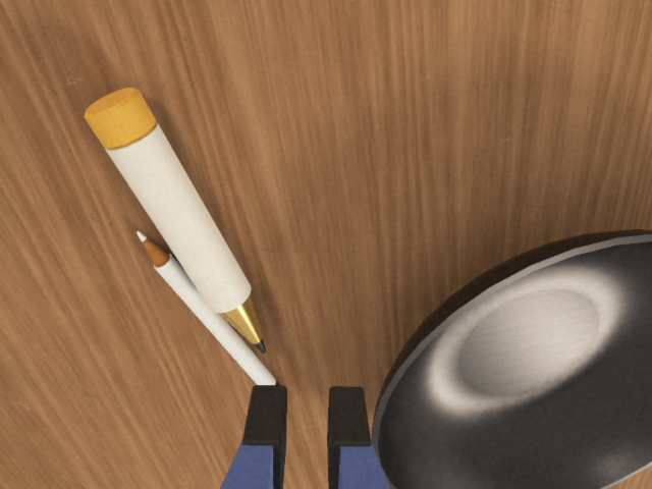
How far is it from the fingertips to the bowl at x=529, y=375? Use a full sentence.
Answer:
The bowl at x=529, y=375 is located 0.168 m from the end effector's fingertips.
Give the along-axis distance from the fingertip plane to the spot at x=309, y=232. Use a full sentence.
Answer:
The gripper's remaining advance to be level with the spot at x=309, y=232 is 0.076 m.
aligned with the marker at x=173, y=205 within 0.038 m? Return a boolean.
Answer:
False
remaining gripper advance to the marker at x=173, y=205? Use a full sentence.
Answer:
The axial distance from the jaws to the marker at x=173, y=205 is 0.047 m.
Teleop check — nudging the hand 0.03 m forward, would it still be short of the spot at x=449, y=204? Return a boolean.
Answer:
True
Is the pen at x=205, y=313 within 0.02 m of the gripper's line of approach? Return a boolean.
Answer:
False
